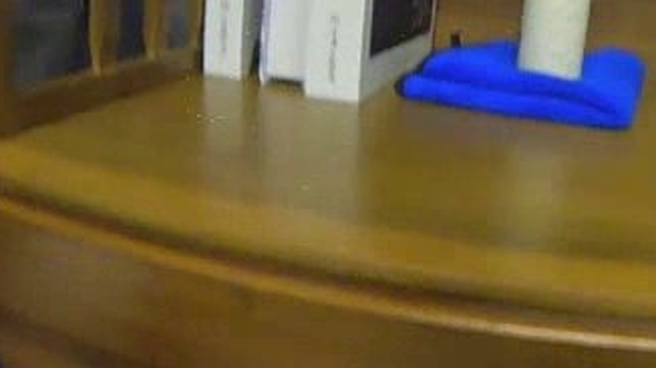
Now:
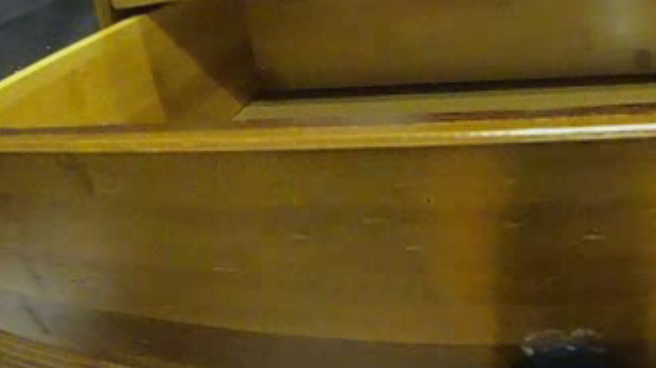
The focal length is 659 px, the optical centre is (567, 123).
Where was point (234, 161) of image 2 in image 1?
moved
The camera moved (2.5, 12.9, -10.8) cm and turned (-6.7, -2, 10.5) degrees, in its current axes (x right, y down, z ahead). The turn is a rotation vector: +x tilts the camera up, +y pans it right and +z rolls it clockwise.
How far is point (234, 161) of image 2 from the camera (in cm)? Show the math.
Match in image 1: it moved, so can't triangulate
Depth by eye ≈ 12.4 cm
